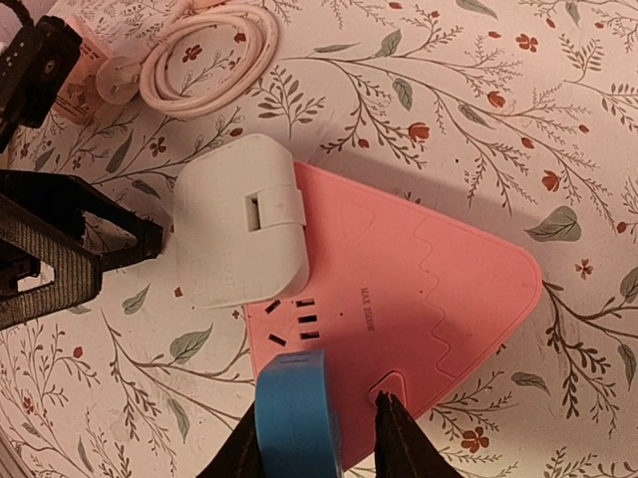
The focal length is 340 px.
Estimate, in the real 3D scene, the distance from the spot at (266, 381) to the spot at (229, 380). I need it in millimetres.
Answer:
101 millimetres
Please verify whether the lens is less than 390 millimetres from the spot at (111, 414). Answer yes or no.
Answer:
Yes
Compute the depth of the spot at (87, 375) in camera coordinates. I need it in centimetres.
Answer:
17.7 centimetres
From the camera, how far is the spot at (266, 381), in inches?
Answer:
2.9 inches
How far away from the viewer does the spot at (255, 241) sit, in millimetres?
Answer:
120 millimetres
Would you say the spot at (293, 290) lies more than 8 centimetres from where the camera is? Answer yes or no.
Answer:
Yes
